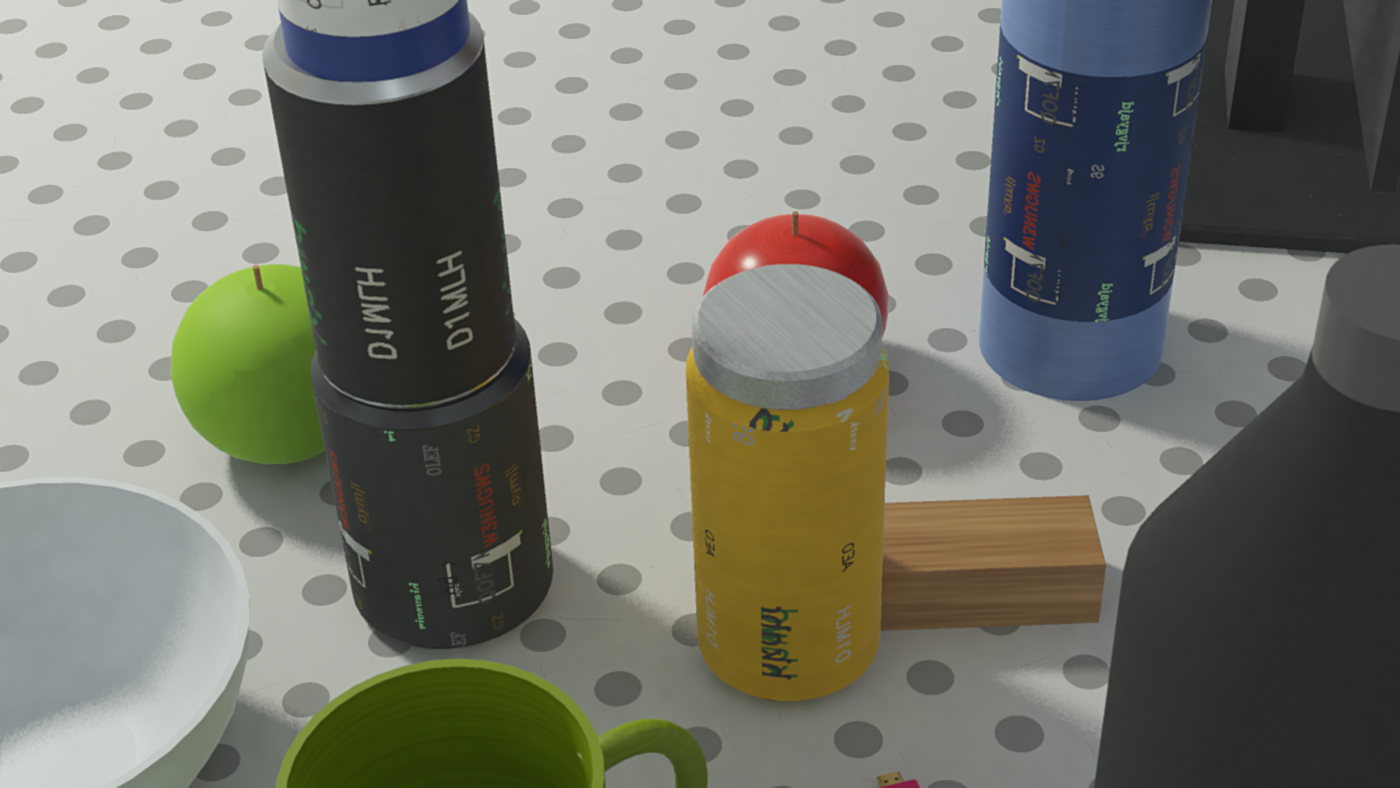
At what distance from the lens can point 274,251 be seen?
3.100 ft

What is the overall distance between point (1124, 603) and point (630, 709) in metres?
0.32

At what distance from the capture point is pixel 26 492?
2.392 ft

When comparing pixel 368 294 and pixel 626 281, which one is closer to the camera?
pixel 368 294

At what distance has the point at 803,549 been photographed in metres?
0.67

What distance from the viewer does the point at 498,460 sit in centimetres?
70.2

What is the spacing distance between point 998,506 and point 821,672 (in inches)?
3.80

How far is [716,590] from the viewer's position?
0.70 metres

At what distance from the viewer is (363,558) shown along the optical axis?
28.72 inches

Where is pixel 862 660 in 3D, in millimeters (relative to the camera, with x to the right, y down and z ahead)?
(56, 92, 721)

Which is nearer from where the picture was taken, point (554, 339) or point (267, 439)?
point (267, 439)

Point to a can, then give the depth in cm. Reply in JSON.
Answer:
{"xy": [442, 508], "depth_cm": 70.2}

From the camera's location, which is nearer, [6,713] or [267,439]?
[6,713]

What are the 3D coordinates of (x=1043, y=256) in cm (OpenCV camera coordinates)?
(13.2, -5.3, 80.8)

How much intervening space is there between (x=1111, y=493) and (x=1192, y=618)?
1.299ft

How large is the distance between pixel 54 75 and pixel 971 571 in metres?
0.59

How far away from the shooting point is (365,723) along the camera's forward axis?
610mm

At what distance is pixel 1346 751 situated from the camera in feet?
1.30

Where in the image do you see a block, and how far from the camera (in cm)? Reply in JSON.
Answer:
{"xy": [991, 563], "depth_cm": 73.3}
